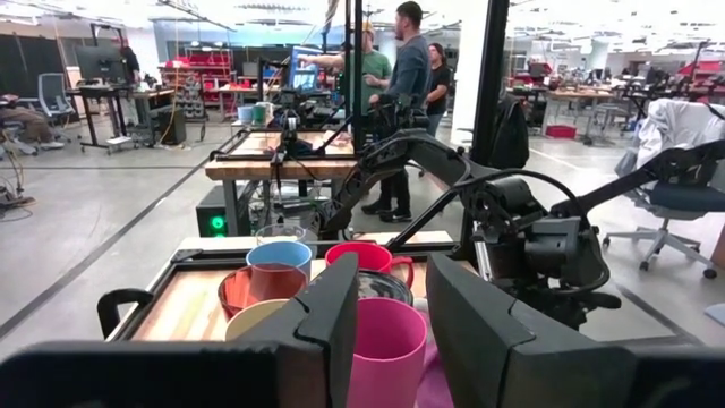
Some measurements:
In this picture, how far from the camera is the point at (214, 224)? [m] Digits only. 2.29
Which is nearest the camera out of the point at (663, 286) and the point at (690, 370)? point at (690, 370)
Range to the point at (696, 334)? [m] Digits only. 2.00
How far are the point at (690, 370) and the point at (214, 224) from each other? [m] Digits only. 2.46
